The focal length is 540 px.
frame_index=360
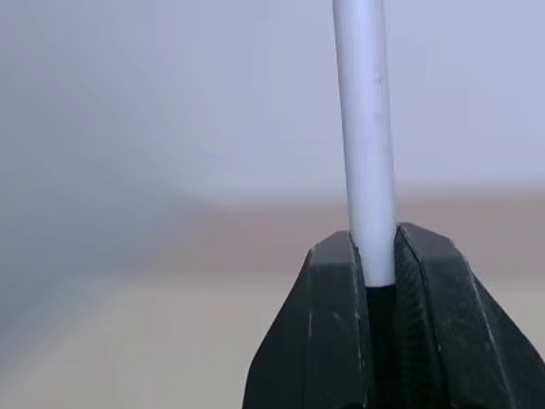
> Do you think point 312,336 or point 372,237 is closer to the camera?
Point 312,336.
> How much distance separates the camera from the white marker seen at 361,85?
About 8.8 cm.
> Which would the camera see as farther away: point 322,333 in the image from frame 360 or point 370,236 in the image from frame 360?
Point 370,236 in the image from frame 360.
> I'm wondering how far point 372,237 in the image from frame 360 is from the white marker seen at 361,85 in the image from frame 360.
About 2.5 cm.
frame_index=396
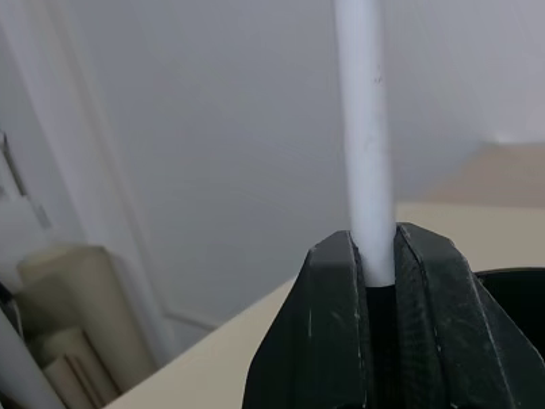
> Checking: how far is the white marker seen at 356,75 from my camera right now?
About 8.9 cm.
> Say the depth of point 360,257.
About 9.0 cm.
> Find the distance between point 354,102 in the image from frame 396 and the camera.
About 8.9 cm.
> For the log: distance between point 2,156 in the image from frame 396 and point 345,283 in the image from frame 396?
About 150.2 cm.
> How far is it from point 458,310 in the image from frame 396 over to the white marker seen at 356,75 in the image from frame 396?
About 4.3 cm.
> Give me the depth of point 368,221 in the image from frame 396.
About 9.0 cm.
